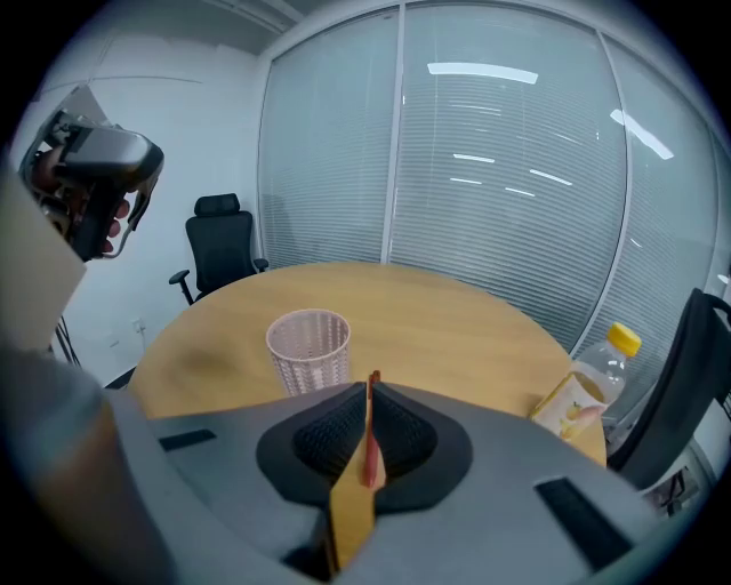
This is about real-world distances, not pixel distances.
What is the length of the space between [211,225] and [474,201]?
64.02 inches

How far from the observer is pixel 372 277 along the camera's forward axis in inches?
25.31

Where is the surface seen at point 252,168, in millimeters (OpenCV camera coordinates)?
(-916, -1006, 1062)

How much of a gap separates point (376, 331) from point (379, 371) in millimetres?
104

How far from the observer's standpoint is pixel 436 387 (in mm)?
222

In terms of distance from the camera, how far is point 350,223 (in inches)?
35.71

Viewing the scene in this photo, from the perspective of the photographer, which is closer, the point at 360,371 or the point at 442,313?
the point at 360,371

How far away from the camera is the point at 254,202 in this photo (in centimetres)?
115.0

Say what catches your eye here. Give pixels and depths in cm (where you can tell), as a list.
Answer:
- pencil (370, 446)
- cup (308, 349): 21.8 cm

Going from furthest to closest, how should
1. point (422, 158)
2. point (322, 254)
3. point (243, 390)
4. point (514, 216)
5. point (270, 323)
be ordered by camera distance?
point (322, 254) > point (422, 158) > point (514, 216) > point (270, 323) > point (243, 390)

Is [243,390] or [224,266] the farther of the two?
[224,266]

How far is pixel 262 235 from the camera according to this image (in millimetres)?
1262

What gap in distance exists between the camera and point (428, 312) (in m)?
0.425

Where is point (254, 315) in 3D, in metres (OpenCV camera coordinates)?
(-0.256, 0.050, 0.350)

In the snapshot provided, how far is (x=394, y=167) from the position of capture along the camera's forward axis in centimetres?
69.2

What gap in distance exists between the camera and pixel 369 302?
456 millimetres

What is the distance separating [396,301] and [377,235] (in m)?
0.509

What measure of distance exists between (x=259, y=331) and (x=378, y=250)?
2.345ft
